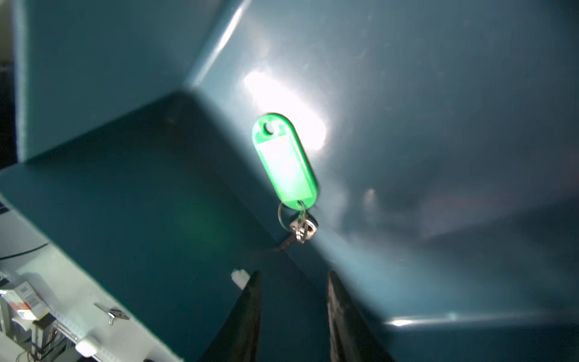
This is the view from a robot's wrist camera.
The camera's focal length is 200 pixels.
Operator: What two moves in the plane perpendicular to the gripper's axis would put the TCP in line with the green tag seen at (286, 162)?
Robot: Left: 0.3 centimetres, then up: 4.0 centimetres.
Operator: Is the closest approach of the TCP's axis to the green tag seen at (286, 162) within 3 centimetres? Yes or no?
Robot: No.
